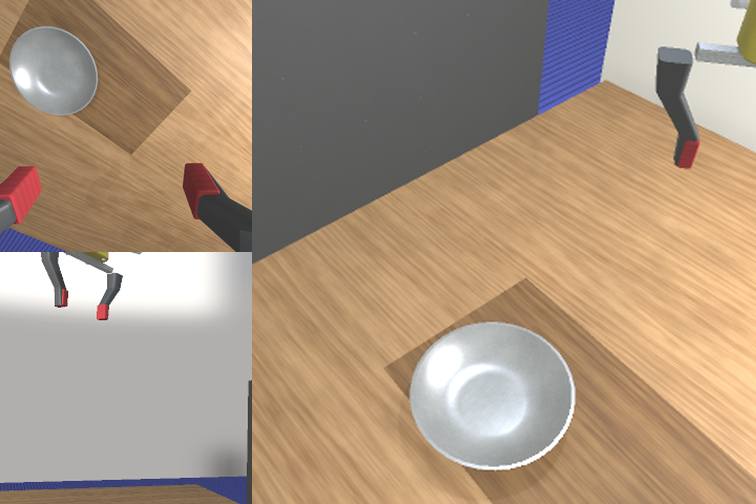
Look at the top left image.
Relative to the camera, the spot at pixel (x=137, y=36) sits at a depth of 34.8 cm.
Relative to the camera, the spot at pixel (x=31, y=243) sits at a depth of 182.3 cm.
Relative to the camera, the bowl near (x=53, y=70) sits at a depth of 37.5 cm.
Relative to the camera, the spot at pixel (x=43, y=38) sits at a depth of 34.1 cm.
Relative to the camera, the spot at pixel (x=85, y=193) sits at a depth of 50.0 cm.
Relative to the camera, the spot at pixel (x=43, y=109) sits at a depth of 37.9 cm.
